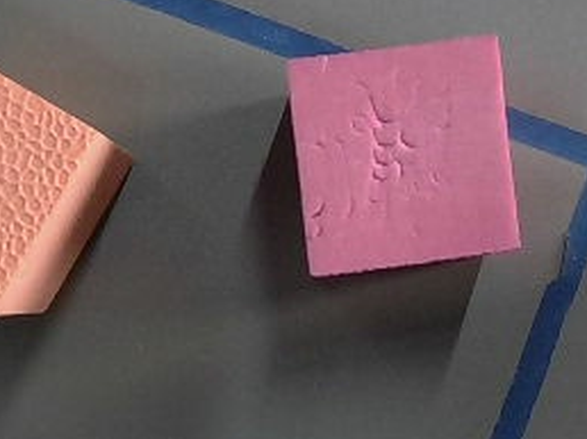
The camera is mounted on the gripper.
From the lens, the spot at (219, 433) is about 13.6 inches away.
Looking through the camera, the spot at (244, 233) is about 13.7 inches away.
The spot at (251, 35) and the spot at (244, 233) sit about 2.6 inches from each other.
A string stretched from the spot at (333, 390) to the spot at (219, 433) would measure 1.6 inches.
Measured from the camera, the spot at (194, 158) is 13.8 inches away.
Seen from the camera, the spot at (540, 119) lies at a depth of 13.8 inches.
